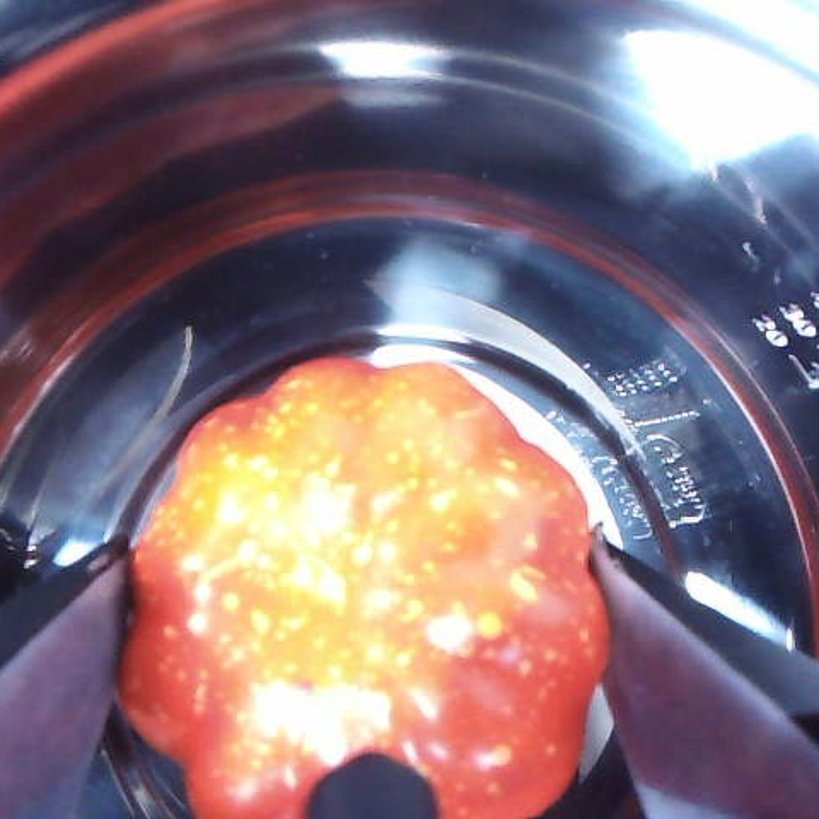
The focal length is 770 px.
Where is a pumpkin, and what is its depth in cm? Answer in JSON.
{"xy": [364, 598], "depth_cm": 9.6}
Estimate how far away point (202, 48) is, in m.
0.109
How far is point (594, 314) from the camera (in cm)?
15.8
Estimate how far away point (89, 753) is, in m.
0.096
